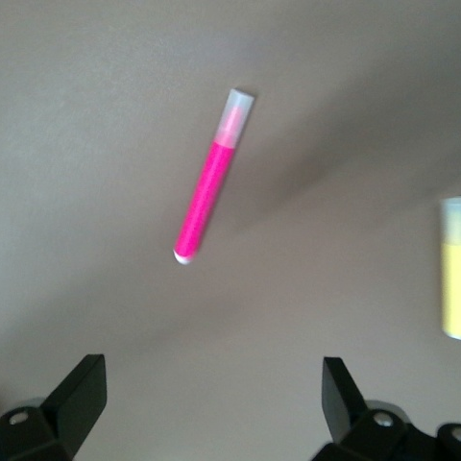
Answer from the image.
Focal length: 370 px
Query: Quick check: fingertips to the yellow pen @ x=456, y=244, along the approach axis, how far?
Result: 12.6 cm or so.
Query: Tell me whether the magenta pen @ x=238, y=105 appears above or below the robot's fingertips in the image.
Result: The magenta pen @ x=238, y=105 appears above the robot's fingertips in the image.
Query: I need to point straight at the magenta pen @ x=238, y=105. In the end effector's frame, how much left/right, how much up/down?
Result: Shift 0.9 cm to the right and 13.4 cm up.
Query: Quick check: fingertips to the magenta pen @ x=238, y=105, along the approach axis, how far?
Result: 10.1 cm or so.
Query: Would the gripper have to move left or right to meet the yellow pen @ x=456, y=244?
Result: Right, judging by the image.
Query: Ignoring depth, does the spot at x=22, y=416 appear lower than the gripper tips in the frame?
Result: Yes.
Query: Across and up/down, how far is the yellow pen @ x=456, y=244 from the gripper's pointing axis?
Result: In gripper coordinates, pointing the fingers straight at the yellow pen @ x=456, y=244 calls for a shift of 17.8 cm to the right and 3.6 cm up.
